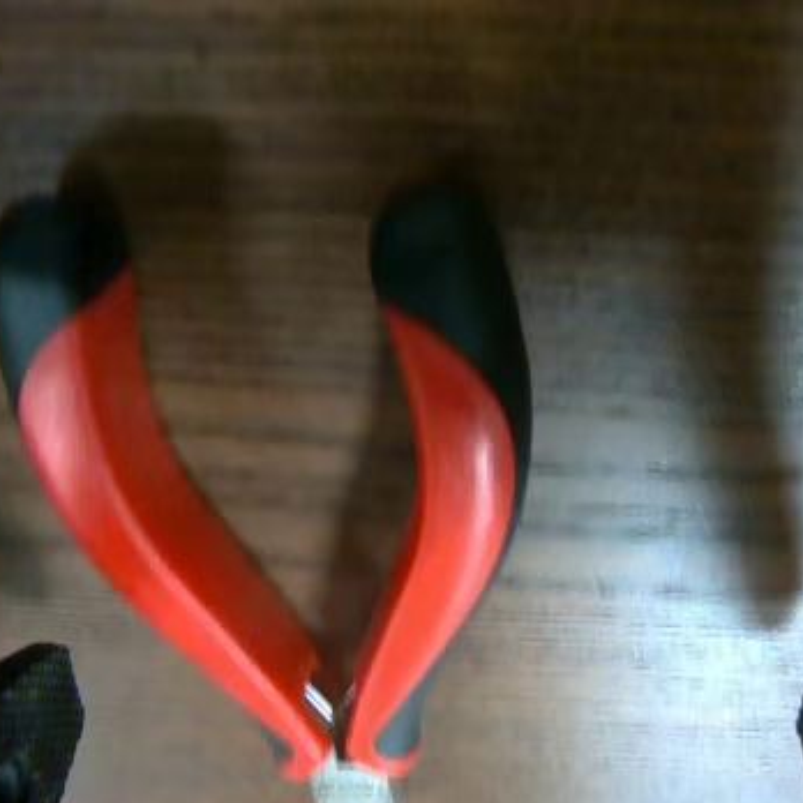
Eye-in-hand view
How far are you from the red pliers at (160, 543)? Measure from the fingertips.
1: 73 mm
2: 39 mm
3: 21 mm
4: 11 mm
2

